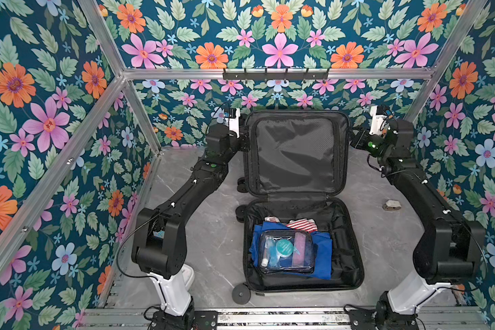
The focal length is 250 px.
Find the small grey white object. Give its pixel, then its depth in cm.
(388, 205), 99.0 cm
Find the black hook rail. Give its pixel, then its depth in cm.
(244, 75), 93.1 cm
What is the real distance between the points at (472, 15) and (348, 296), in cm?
97.9
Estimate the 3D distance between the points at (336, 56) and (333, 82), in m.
0.108
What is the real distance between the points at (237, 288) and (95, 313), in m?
0.459
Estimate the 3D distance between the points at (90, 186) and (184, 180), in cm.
35.8
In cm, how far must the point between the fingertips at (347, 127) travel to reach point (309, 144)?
14.1
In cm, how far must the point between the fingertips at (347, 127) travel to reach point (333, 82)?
25.4
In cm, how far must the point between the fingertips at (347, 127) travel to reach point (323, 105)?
27.3
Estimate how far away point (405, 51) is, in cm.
89.9
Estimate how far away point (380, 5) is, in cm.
78.2
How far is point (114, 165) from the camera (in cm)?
93.8
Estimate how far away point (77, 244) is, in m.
0.760
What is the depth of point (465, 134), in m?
0.829
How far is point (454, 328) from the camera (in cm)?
73.7
